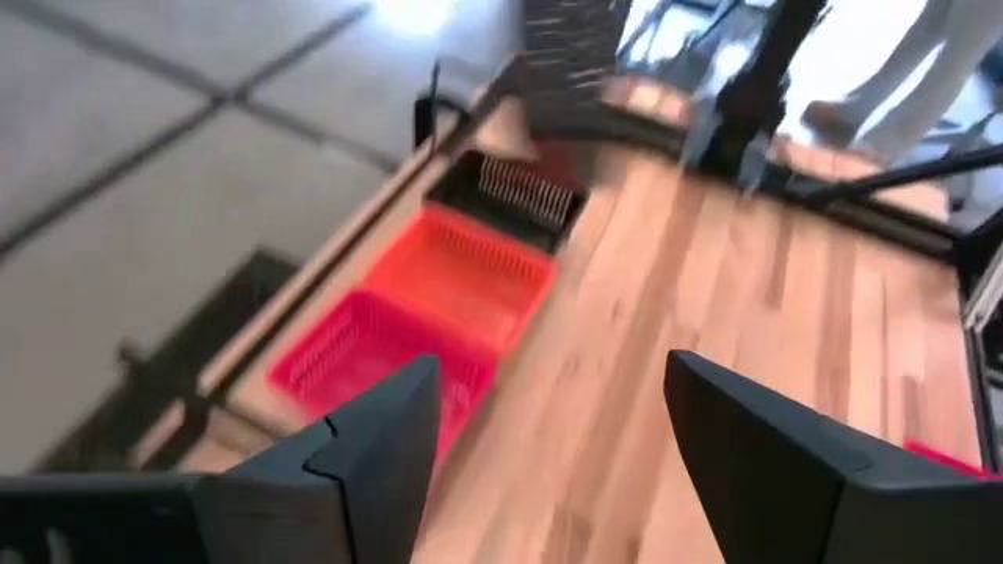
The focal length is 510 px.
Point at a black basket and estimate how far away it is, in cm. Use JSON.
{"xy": [492, 187], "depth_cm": 69.6}
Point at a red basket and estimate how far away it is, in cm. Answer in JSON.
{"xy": [367, 337], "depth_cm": 48.7}
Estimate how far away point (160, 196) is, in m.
1.771
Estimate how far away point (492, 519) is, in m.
0.457
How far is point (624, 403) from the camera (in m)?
0.542
